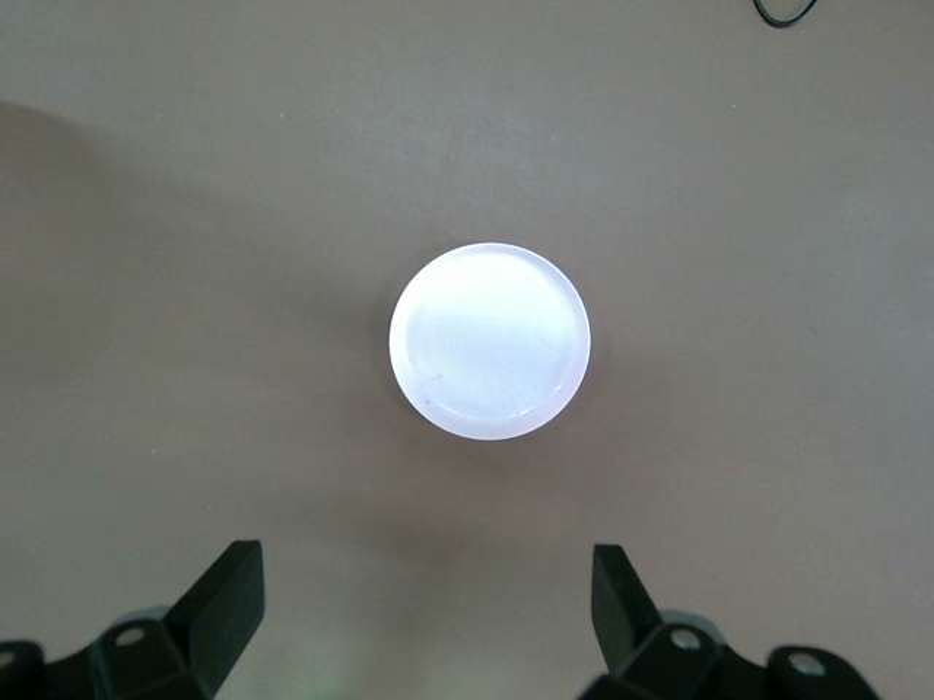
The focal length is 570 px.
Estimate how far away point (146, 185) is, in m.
0.512
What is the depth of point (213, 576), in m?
0.128
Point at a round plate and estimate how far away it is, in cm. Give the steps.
Pixel: (488, 328)
Endpoints: (390, 341), (588, 341)
Size in the image = 588 − 390 = 198 px
Physical size ≈ 18.4 cm
Depth = focal length × physical size / size in the image = 570 × 18.4 / 198 = 53.0 cm
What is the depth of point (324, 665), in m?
0.613
